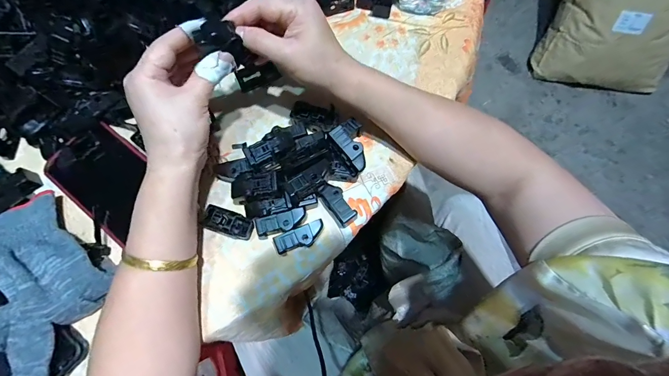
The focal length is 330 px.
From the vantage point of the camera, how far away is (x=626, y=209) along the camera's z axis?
4.056ft

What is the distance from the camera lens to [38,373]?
27.3 cm

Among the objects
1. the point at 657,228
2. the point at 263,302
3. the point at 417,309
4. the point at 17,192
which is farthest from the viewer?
the point at 657,228

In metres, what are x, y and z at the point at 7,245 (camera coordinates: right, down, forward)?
(-0.294, 0.051, 0.298)

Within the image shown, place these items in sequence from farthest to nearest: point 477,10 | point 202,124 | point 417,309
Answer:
1. point 417,309
2. point 477,10
3. point 202,124

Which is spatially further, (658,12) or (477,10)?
(658,12)

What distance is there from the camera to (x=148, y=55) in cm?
25.4

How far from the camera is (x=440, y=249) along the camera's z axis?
625mm

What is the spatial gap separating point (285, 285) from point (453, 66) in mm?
310

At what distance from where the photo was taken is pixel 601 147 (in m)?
1.25

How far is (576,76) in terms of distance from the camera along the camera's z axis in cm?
130.3

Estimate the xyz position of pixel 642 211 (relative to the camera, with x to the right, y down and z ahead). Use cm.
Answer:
(113.8, 8.7, 122.2)

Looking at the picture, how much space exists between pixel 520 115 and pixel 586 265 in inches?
49.13

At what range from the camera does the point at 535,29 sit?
1397 mm

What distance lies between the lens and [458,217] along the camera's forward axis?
63.9 cm

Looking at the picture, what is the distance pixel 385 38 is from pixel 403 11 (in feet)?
0.17

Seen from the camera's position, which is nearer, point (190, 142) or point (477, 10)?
point (190, 142)

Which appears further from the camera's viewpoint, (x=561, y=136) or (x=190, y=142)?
(x=561, y=136)

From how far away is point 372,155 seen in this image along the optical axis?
0.35 metres

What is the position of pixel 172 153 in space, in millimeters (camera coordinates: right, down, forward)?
(-123, -26, 250)

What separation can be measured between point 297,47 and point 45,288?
0.29 m

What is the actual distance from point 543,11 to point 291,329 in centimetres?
165.9

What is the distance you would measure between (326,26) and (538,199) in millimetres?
254
